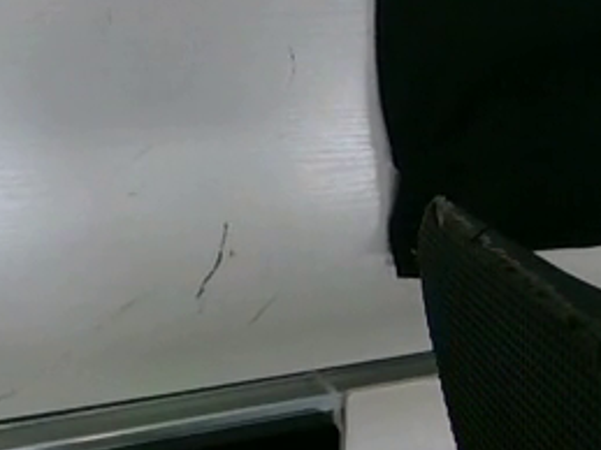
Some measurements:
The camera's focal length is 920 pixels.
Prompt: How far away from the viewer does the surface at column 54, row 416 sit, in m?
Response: 0.44 m

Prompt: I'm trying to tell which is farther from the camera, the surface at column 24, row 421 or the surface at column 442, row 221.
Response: The surface at column 24, row 421

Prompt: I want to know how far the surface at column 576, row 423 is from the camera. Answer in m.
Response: 0.09 m

